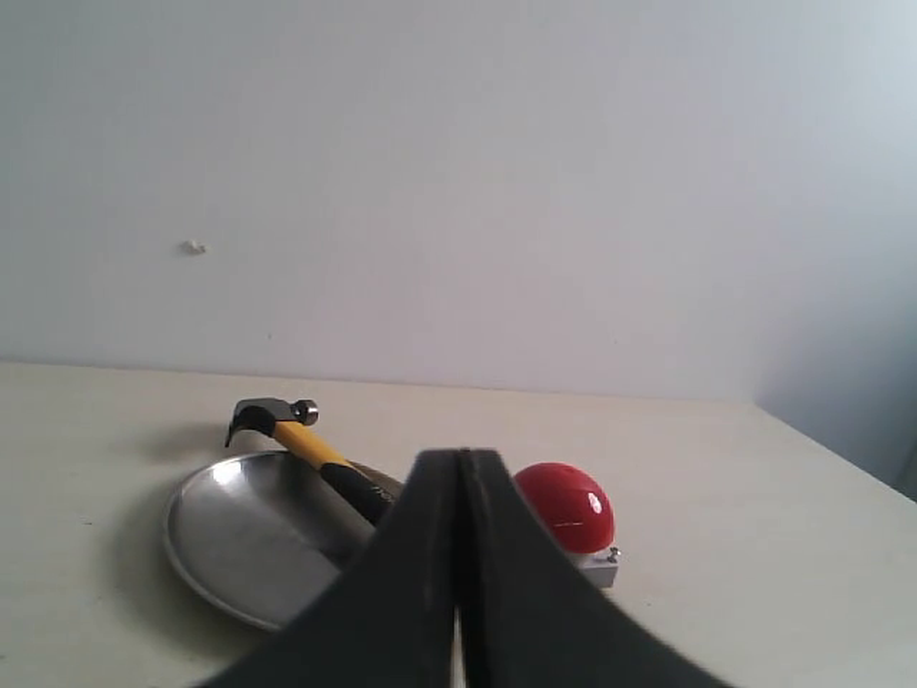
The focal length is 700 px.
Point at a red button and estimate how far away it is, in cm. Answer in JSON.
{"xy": [568, 500], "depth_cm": 52.4}
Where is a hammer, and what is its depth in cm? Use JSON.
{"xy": [278, 419], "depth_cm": 57.5}
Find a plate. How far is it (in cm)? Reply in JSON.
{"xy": [260, 536], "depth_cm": 48.5}
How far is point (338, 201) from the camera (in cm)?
67.8
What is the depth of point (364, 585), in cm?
7.6
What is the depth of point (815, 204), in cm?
96.6
